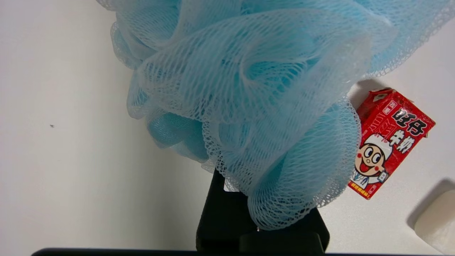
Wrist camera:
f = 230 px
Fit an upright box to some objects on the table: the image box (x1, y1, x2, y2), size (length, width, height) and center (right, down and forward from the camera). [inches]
red milk carton: [348, 88, 435, 199]; [3.4, 2.1, 1.4]; [5.1, 0.5, 8.2] in

